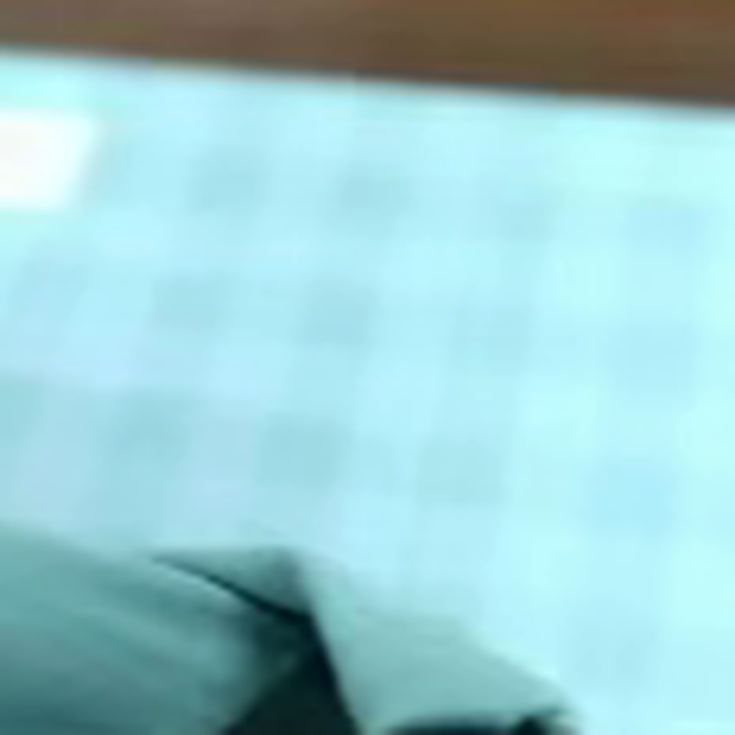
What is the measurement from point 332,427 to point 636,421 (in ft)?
0.47

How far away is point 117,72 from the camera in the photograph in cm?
83.5

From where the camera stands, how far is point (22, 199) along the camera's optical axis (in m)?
0.80

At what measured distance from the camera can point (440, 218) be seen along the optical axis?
2.488ft

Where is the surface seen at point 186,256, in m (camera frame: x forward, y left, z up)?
(0.764, 0.095, 0.058)

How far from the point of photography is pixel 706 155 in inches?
29.79

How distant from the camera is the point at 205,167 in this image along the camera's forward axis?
79.2 cm

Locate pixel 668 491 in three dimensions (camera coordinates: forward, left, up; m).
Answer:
(0.663, -0.137, -0.057)

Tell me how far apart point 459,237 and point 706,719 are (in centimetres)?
27.5

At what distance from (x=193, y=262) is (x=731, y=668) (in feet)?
1.11

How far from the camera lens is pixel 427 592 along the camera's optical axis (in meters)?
0.65

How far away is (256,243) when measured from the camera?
2.505 ft

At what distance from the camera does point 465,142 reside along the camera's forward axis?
0.78m

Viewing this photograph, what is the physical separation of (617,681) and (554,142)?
29.6 cm

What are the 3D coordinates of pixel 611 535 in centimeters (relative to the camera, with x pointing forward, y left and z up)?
(65.5, -11.0, -7.6)

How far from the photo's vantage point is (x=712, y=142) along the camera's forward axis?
76.0 cm

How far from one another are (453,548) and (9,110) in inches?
14.73

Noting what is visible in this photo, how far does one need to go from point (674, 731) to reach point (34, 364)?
0.36m
